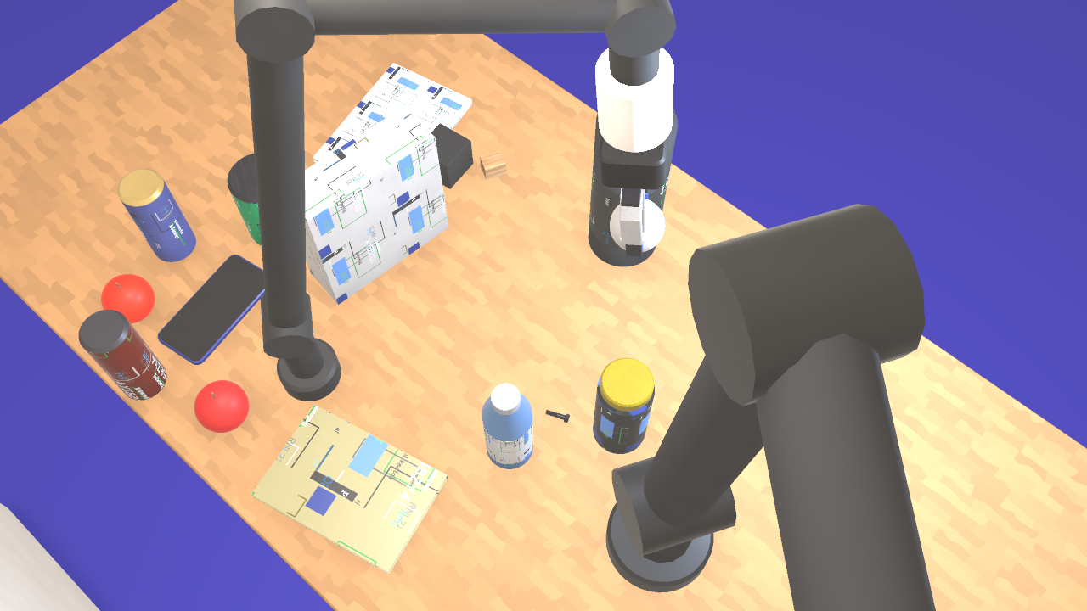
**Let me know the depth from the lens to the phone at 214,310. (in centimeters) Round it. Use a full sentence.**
The distance between the camera and the phone at 214,310 comes out to 125 centimetres.

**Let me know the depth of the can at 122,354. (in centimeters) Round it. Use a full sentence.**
The distance between the camera and the can at 122,354 comes out to 111 centimetres.

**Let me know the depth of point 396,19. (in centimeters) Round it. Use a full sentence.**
The distance between the camera and point 396,19 comes out to 72 centimetres.

